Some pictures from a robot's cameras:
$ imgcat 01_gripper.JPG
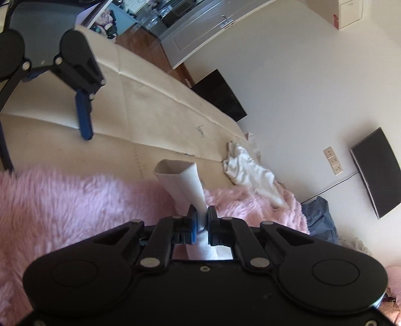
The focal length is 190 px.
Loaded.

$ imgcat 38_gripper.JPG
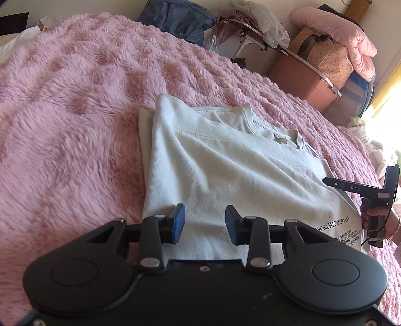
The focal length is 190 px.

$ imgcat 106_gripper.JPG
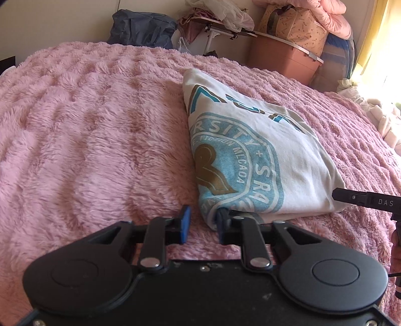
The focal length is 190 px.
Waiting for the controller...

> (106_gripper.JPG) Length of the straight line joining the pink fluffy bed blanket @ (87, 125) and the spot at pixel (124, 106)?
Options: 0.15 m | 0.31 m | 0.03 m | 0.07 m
0.07 m
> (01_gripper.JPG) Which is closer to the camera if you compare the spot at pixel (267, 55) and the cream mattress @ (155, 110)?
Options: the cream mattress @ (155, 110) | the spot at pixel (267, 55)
the cream mattress @ (155, 110)
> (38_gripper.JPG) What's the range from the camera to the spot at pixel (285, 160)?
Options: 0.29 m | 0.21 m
0.29 m
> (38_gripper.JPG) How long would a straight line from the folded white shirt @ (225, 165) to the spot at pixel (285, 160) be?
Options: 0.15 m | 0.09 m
0.15 m
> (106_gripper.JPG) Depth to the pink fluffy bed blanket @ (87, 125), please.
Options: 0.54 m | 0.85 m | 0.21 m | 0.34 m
0.21 m
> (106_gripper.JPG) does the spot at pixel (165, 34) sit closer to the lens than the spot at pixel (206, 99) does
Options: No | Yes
No
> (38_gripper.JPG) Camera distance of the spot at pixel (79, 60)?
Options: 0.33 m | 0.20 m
0.20 m
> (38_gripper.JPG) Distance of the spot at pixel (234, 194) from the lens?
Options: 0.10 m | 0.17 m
0.17 m
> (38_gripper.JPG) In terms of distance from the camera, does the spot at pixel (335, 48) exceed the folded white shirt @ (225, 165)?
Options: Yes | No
Yes
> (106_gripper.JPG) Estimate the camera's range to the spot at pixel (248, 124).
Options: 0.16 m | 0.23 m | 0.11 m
0.23 m
